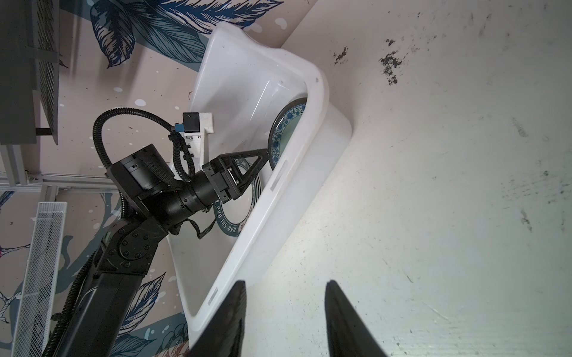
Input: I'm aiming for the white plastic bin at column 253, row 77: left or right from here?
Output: left
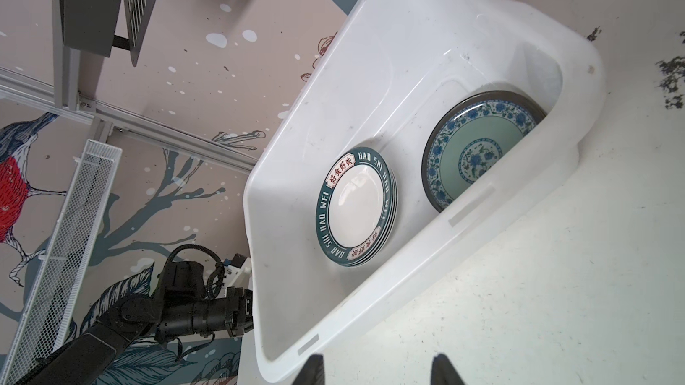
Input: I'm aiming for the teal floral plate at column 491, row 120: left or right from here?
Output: right
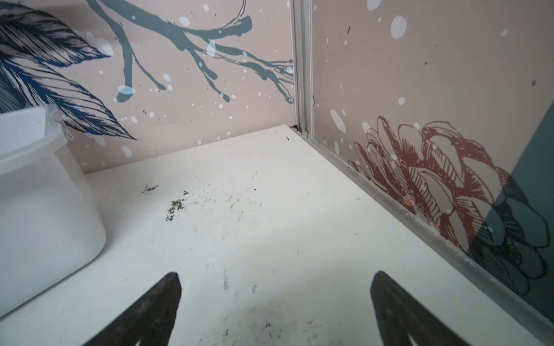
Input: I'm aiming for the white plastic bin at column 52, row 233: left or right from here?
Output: left
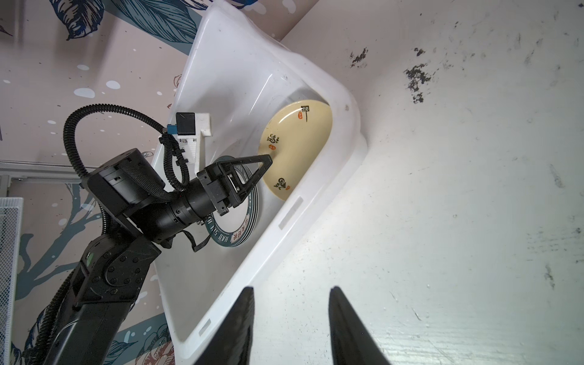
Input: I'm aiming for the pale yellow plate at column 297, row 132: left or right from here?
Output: right
